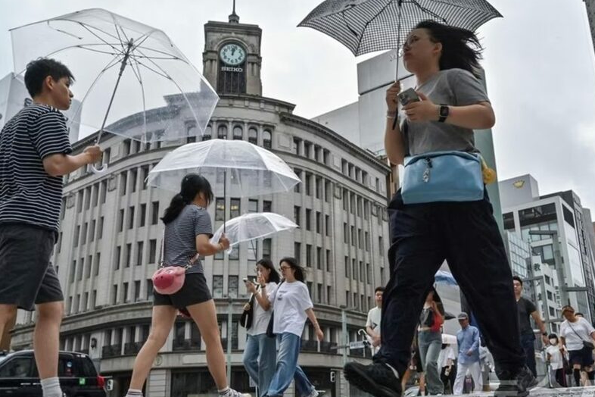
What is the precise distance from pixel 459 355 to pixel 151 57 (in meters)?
7.36

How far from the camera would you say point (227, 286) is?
1651 inches

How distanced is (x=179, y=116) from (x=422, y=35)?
4243 millimetres

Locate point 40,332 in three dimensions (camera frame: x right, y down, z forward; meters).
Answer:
(-1.48, 0.77, 3.44)

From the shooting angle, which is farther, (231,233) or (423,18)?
(231,233)

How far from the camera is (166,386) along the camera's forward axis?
128 ft

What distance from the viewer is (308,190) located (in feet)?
157

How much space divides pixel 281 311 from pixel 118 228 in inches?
1618

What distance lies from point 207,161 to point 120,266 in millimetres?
37363

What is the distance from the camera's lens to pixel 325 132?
5060 centimetres

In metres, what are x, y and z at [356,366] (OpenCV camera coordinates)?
(0.24, 0.70, 2.43)

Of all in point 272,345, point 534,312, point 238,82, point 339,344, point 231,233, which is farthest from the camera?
point 238,82

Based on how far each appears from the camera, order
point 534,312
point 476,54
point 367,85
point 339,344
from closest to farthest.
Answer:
point 476,54, point 534,312, point 367,85, point 339,344

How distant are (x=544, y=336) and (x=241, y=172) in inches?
292

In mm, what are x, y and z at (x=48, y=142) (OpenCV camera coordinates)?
(-1401, -317, 3335)

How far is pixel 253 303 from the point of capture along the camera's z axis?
682cm

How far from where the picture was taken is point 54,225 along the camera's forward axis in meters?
3.28

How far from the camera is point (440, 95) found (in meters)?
2.86

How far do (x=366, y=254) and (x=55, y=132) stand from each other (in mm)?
48923

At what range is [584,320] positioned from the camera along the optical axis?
10612mm

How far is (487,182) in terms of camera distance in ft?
9.36

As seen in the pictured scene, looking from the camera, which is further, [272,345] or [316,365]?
[316,365]

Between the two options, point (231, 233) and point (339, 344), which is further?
point (339, 344)
